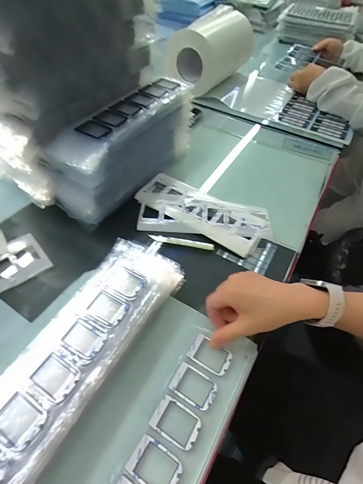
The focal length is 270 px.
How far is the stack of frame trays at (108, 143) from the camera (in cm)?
50.4
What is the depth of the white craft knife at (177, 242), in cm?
45.1
